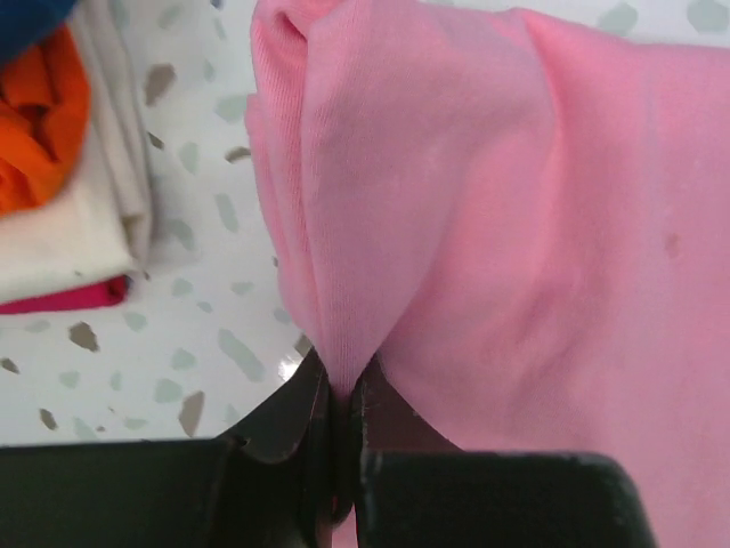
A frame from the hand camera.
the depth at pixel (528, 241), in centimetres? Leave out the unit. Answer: 16.0
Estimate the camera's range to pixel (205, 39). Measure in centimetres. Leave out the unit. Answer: 20.6
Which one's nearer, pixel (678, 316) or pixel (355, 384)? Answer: pixel (355, 384)
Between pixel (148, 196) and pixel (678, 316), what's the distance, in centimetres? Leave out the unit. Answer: 23.1
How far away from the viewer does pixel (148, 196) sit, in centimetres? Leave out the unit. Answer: 20.9
